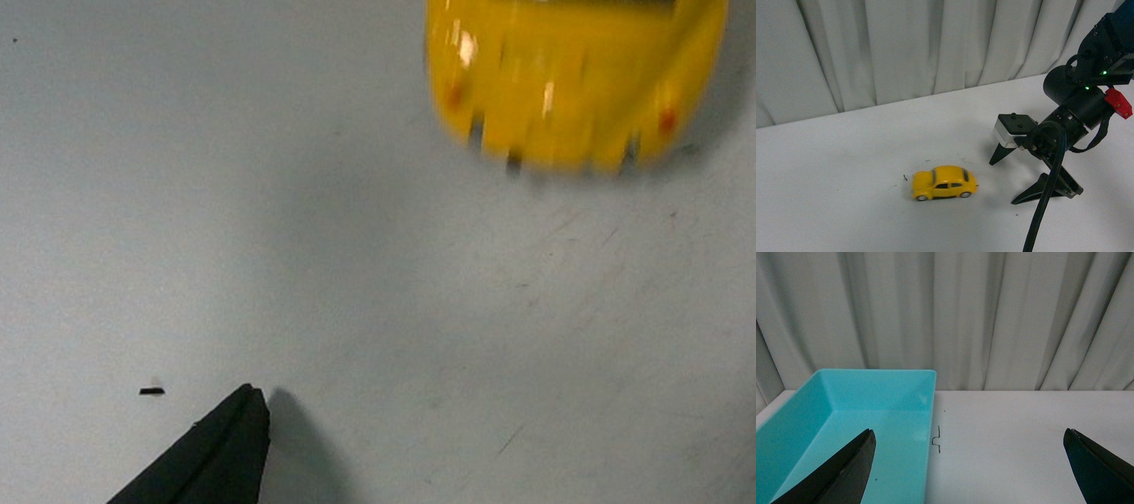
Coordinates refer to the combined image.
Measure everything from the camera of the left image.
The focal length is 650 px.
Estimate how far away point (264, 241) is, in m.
0.11
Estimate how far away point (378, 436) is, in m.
0.10
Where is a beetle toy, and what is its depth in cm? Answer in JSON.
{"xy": [580, 5], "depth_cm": 8.7}
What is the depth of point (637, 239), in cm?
10.8
